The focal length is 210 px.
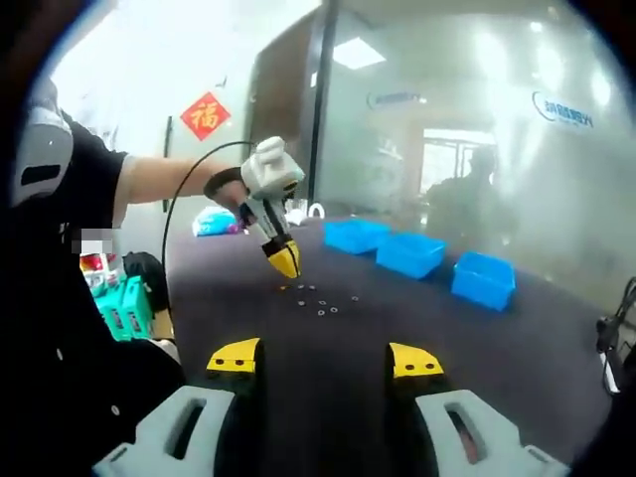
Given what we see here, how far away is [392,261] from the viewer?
1.370ft

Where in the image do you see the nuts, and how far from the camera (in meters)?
(323, 302), 0.290 meters

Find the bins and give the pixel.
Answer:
(412, 251)

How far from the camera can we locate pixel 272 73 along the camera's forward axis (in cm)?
126.4

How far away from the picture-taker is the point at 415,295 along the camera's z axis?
1.046ft

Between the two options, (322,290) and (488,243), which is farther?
(488,243)

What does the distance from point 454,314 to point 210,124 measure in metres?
1.93

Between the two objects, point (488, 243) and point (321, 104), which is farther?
point (321, 104)

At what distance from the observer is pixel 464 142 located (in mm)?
499

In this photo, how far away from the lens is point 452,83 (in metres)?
0.46

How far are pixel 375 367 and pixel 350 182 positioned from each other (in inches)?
31.34

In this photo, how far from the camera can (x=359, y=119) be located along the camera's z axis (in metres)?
0.77

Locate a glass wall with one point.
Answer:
[467,129]

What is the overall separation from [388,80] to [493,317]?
851 millimetres

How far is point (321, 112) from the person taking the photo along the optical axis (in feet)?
2.95

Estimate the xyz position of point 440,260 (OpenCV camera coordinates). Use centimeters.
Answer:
(26.9, 3.9, 45.5)

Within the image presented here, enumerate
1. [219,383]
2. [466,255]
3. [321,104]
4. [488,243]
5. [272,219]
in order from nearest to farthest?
[219,383]
[272,219]
[466,255]
[488,243]
[321,104]

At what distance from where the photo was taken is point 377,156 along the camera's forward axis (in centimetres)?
74.9

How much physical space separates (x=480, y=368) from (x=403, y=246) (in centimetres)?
38.4

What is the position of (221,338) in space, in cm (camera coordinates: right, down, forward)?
(-11.8, 10.3, 19.3)
